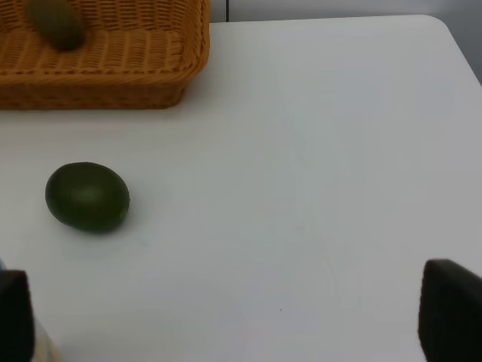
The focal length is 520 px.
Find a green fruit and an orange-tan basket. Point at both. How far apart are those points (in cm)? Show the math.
Green fruit: pixel (86, 195), depth ≈ 42.7 cm
Orange-tan basket: pixel (145, 48), depth ≈ 65.2 cm
Difference in the image plane ≈ 16.9 cm
Depth difference = 65.2 - 42.7 = 22.5 cm
Distance = sqrt(difference in the image plane^2 + depth difference^2) = sqrt(16.9^2 + 22.5^2) = 28.1 cm
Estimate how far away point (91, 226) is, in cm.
43.7
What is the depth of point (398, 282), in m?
0.424
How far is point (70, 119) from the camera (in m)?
0.559
